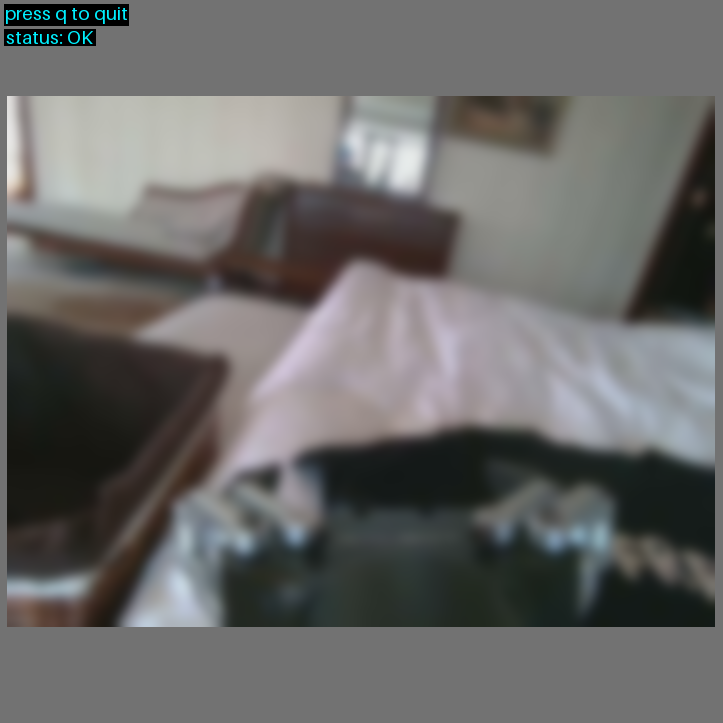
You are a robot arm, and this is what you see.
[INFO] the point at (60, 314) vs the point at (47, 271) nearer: point at (60, 314)
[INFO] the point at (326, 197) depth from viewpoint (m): 2.9
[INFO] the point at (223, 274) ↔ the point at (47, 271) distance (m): 2.0
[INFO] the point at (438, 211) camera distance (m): 2.9
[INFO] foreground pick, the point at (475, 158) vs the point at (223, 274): point at (223, 274)
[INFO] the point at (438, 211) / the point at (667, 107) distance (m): 1.8
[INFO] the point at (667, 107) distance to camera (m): 3.1
